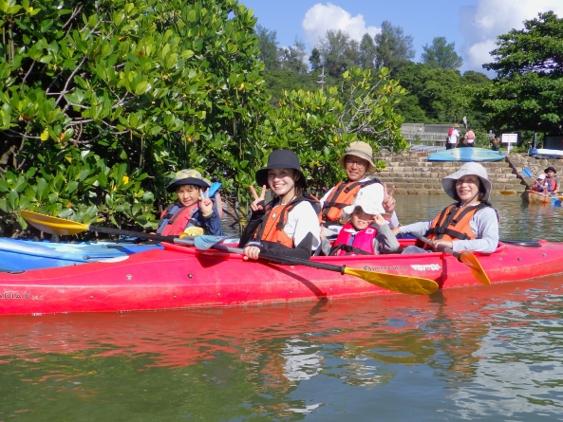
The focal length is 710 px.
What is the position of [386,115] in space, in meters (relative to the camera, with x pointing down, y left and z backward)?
(-1.55, -1.71, -11.61)

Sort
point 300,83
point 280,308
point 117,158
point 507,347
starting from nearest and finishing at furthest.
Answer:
1. point 507,347
2. point 280,308
3. point 117,158
4. point 300,83

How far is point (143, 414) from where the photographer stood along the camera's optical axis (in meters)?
3.75

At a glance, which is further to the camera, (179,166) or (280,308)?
(179,166)

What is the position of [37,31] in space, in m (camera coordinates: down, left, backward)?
(-1.69, 2.30, -6.68)

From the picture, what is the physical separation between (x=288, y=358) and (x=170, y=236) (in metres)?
1.99

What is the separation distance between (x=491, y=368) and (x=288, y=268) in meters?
2.36

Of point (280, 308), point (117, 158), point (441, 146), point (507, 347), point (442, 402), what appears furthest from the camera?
point (441, 146)

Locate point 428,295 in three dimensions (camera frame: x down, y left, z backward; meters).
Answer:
(0.84, -1.45, -7.09)

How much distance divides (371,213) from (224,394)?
289 centimetres

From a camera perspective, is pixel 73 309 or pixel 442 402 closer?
pixel 442 402

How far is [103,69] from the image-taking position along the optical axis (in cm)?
643

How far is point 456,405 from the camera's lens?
13.1 feet

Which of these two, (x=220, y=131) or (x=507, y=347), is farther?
(x=220, y=131)

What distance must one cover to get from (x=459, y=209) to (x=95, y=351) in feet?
13.6

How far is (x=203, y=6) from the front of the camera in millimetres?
10015

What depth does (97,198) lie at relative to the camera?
24.8 feet

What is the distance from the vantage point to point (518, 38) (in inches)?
1051

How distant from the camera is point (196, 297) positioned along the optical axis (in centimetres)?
622

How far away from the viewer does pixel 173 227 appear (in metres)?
7.17

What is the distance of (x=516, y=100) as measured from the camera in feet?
87.1

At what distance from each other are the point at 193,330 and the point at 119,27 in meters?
3.32

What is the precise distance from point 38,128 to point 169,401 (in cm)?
346
